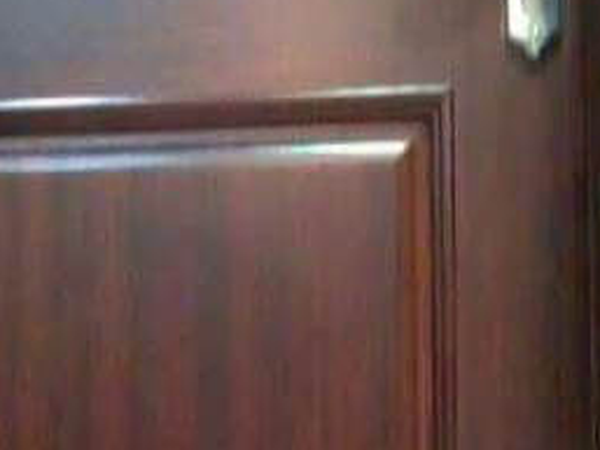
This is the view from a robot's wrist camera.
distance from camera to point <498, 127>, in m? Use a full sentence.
The range from the camera to point <498, 127> is 0.67 metres.
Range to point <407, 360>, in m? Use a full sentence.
The depth at point <407, 360> is 0.64 metres.
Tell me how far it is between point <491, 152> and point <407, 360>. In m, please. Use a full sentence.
The actual distance between point <491, 152> and point <407, 360> is close to 0.15 metres.
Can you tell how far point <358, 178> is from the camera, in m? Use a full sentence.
The distance between the camera and point <358, 178> comes out to 0.66 metres.
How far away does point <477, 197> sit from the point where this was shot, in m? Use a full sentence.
Along the camera's viewing axis, point <477, 197> is 0.66 metres out.
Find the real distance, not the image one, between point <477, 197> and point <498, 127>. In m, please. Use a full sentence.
Point <477, 197> and point <498, 127> are 0.05 metres apart.
